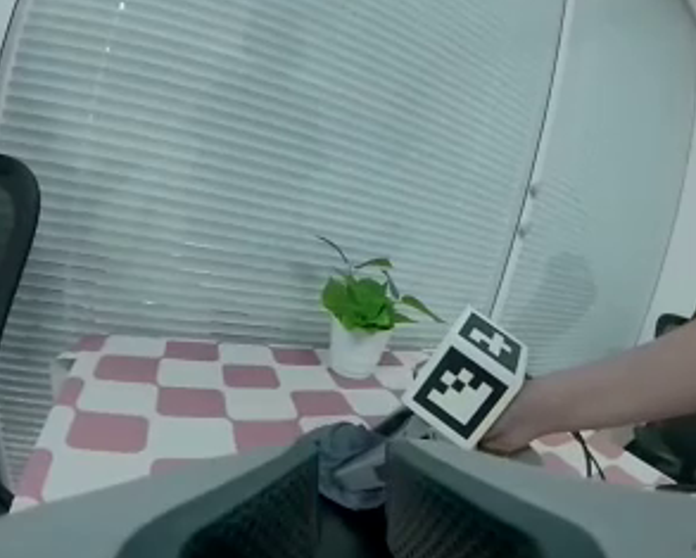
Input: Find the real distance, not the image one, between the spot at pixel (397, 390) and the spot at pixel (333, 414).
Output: It comes to 15.0 centimetres.
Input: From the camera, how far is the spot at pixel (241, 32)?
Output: I'd estimate 50.3 centimetres.
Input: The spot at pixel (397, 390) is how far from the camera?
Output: 58.8 centimetres.
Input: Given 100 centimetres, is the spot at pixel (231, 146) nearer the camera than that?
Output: Yes.
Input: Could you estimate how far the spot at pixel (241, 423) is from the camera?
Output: Maybe 41.0 centimetres.
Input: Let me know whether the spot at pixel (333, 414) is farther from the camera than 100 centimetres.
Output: No.
